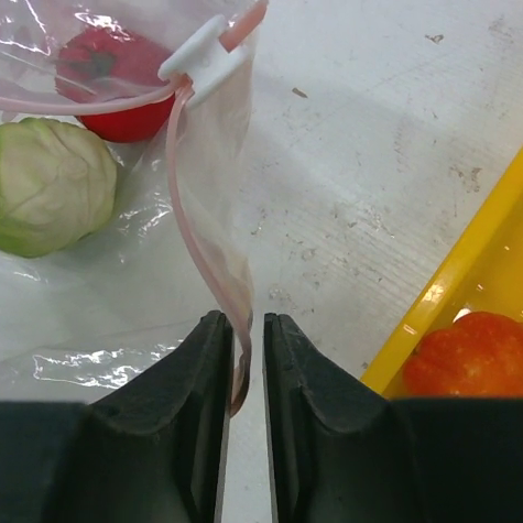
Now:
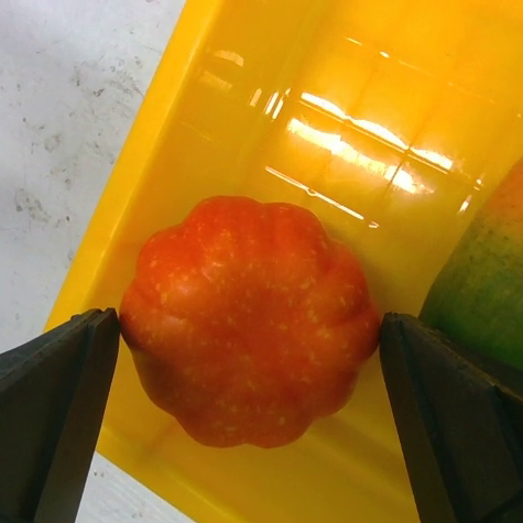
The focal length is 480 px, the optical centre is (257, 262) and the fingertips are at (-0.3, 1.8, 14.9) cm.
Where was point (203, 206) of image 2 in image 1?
[484, 317]
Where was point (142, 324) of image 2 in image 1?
[453, 389]
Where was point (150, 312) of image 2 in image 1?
[460, 382]
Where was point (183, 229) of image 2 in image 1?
[473, 330]
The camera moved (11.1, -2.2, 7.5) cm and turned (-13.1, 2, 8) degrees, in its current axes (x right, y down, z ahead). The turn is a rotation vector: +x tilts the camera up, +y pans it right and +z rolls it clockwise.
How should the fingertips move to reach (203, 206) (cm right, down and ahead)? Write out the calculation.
Same point in image 1: (484, 317)
Lens distortion: small
With the camera's turn undone = (484, 317) rotated by (13.1, -2, -8) degrees = (463, 176)
Shift in x = 463 - 203 = 260 px
Pixels from centre = 463 - 257 = 206 px
Depth = (focal length * move right - pixels from centre * move ahead) / shift = (480 * 11.1 - 206 * 7.5) / 260 = (5328 - 1545) / 260 = 3783 / 260 = 14.6 cm
Right of the camera = (x - centre x) * depth / focal length = (203 - 257) * 14.6 / 480 = -1.6 cm
Down from the camera = (y - centre y) * depth / focal length = (206 - 262) * 14.6 / 480 = -1.7 cm
Offset = (right, down, depth) - fingertips = (-1.6, -1.7, 14.6) - (-0.3, 1.8, 14.9) = (-1.3, -3.5, -0.3) cm
Between the fingers? no
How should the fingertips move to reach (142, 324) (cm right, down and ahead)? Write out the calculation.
Same point in image 1: (453, 389)
Lens distortion: small
With the camera's turn undone = (453, 389) rotated by (13.1, -2, -8) degrees = (436, 250)
Shift in x = 436 - 142 = 294 px
Pixels from centre = 436 - 257 = 179 px
Depth = (focal length * move right - pixels from centre * move ahead) / shift = (480 * 11.1 - 179 * 7.5) / 294 = (5328 - 1342.5) / 294 = 3985.5 / 294 = 13.6 cm
Right of the camera = (x - centre x) * depth / focal length = (142 - 257) * 13.6 / 480 = -3.3 cm
Down from the camera = (y - centre y) * depth / focal length = (324 - 262) * 13.6 / 480 = 1.8 cm
Offset = (right, down, depth) - fingertips = (-3.3, 1.8, 13.6) - (-0.3, 1.8, 14.9) = (-3.0, 0.0, -1.3) cm
Between the fingers? maybe
